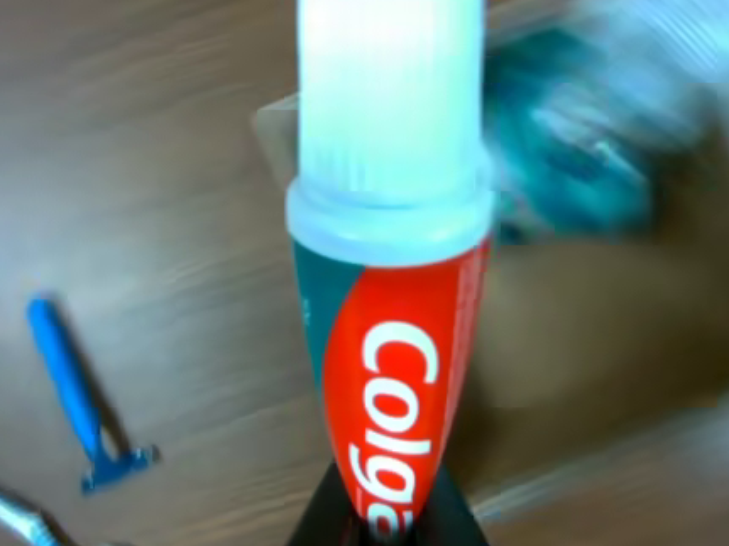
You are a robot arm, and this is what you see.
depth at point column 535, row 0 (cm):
32.2
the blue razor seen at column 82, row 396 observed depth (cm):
31.2
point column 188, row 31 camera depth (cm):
32.4
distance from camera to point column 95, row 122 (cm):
32.4
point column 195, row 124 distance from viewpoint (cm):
32.4
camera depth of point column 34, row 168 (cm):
32.5
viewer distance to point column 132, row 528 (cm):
32.4
